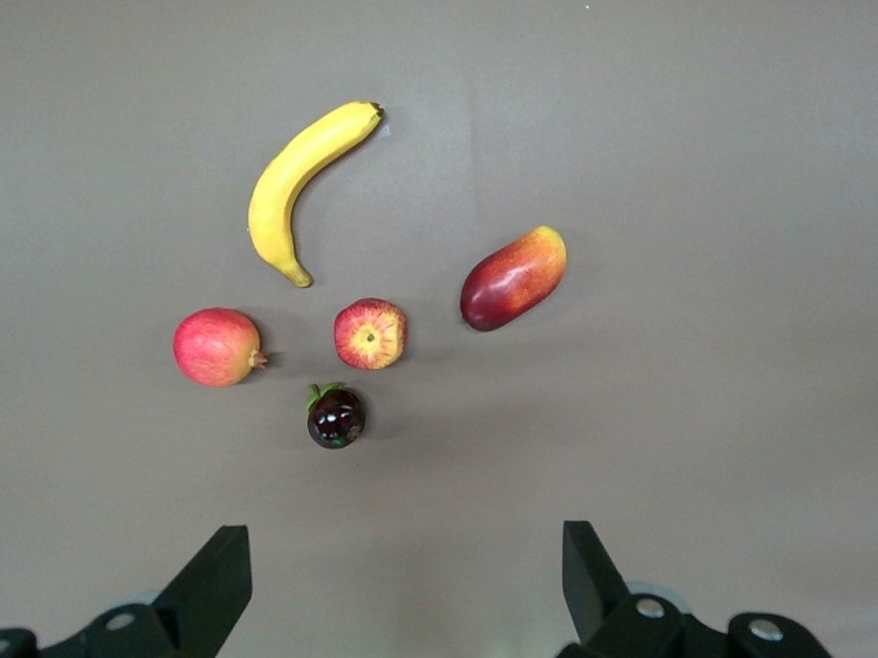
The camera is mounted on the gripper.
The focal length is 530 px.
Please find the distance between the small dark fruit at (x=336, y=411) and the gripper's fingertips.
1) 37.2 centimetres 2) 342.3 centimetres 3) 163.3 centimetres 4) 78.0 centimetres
1
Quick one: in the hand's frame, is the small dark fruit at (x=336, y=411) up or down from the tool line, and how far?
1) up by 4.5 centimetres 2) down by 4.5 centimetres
2
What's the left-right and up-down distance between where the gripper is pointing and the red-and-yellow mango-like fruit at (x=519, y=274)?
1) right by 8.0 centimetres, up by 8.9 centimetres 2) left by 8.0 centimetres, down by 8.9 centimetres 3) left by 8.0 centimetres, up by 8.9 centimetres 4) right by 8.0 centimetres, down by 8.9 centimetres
1
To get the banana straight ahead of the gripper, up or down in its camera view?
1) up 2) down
1
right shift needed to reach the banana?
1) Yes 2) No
2
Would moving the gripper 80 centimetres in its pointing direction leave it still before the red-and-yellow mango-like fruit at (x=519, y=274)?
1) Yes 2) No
2
